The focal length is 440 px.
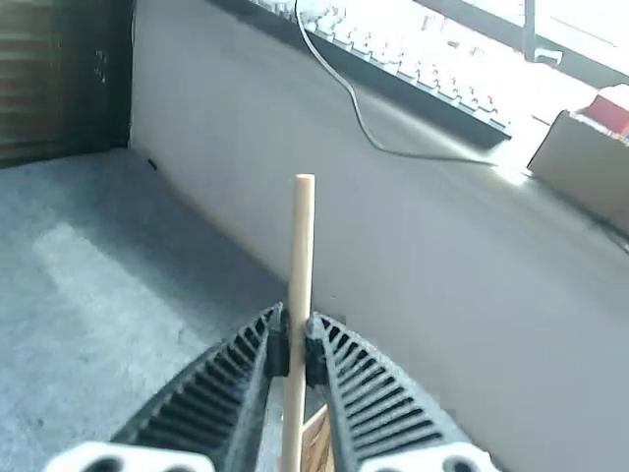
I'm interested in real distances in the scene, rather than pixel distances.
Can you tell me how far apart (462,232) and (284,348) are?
0.316 meters

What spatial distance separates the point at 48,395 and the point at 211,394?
0.381 meters

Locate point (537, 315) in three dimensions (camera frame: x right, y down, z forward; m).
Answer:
(0.184, 0.068, 0.387)

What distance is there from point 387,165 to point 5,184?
0.494 metres

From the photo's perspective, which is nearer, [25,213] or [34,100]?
[25,213]

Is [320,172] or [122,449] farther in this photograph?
[320,172]

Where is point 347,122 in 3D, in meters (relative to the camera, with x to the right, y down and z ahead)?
(0.021, -0.112, 0.434)

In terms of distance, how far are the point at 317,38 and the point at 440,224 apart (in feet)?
0.664

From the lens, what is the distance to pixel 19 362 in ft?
1.308

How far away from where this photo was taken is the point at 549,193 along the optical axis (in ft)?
1.100

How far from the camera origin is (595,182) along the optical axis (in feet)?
1.024

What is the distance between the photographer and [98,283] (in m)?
0.493

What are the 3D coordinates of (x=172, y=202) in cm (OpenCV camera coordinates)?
(-22.2, -5.0, 64.2)

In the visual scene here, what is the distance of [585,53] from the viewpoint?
0.585 meters

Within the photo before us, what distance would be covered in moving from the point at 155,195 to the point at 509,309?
49.4cm

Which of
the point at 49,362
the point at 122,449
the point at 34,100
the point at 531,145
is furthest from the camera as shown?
the point at 34,100

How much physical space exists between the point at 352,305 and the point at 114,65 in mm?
478

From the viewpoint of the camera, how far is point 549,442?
0.420 meters

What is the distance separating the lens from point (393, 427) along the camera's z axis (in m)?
0.084

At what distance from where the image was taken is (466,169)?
14.18 inches

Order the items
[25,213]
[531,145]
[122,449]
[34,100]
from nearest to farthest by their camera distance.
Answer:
[122,449]
[531,145]
[25,213]
[34,100]

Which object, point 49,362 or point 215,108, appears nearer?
point 49,362

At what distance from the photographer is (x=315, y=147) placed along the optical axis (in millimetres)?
471
